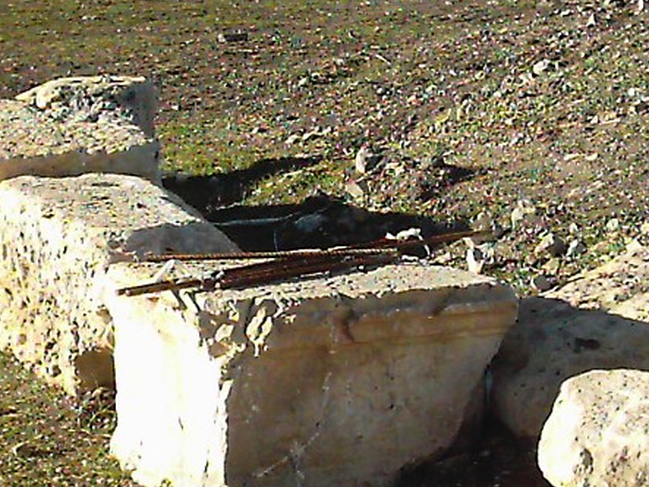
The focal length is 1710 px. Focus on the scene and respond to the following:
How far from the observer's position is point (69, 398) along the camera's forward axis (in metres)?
7.45

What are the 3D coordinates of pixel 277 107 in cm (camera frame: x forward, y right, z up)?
(1283, -35, 101)

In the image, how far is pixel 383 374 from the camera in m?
6.06

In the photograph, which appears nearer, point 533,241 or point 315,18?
point 533,241

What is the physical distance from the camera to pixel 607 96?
10.3 meters

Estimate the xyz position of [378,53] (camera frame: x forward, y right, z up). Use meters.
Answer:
(14.24, 0.45, 1.57)

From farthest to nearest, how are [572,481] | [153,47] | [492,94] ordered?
[153,47] > [492,94] > [572,481]

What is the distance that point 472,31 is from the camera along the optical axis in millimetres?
14736

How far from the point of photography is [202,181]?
11012 millimetres

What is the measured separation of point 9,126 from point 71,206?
150 cm

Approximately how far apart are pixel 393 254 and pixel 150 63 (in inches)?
333

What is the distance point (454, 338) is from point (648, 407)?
88cm

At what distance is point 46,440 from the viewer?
279 inches

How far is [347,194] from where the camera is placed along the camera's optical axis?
33.1 ft

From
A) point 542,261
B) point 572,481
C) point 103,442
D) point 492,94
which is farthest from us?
point 492,94

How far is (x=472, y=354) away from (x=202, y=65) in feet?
28.7

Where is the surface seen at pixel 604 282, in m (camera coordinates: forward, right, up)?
(6.83, 1.13, -0.16)

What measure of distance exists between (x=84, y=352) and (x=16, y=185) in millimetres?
1059

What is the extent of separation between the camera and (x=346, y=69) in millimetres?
13821

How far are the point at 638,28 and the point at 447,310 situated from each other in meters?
5.77

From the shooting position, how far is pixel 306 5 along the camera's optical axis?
16623 mm

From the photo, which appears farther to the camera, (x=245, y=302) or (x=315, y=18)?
(x=315, y=18)
